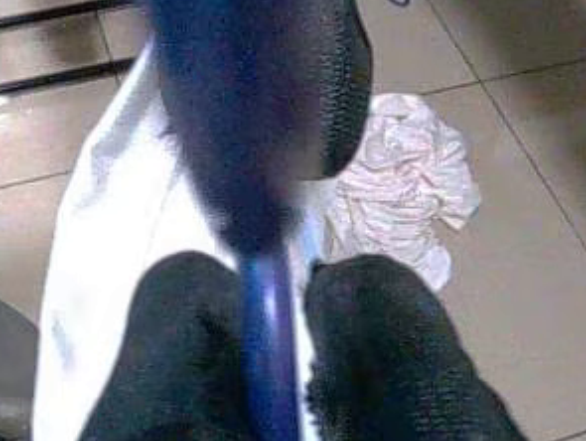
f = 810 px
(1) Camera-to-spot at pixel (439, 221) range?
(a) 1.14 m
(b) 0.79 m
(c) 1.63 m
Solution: a
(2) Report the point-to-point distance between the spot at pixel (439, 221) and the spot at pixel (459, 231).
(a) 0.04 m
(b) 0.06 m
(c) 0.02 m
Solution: a
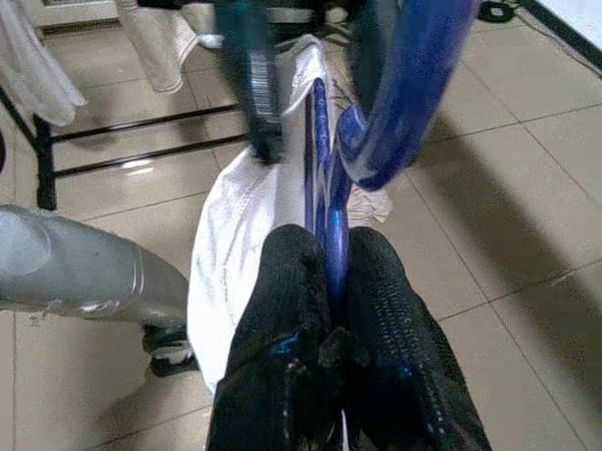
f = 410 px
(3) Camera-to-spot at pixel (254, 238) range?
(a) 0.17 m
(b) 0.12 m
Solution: a
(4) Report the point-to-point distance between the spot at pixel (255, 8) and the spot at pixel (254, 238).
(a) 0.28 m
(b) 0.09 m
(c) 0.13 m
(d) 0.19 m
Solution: b
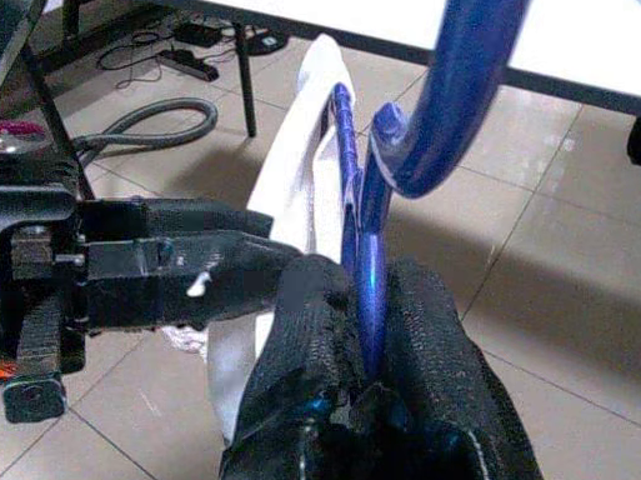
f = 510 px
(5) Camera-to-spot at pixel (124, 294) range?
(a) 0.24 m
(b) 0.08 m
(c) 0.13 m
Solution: c
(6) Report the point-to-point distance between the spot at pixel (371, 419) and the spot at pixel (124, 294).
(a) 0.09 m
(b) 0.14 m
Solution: a
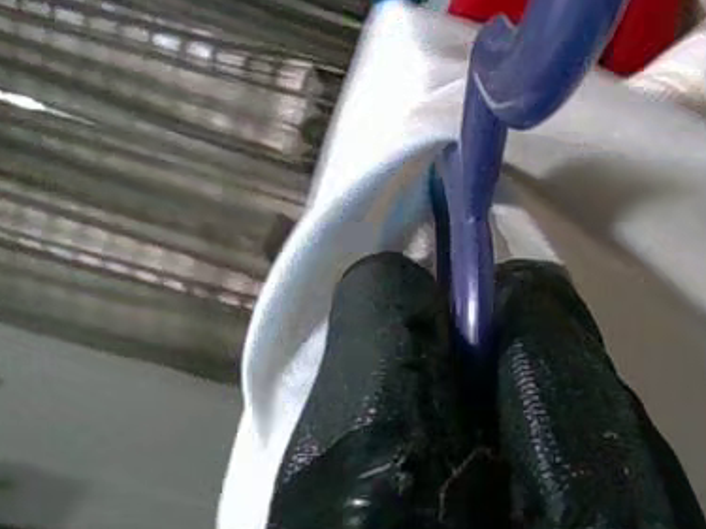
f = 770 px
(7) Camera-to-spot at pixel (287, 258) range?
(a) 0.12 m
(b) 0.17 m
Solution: a
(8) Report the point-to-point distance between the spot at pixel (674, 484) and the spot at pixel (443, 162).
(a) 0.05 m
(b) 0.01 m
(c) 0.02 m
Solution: a
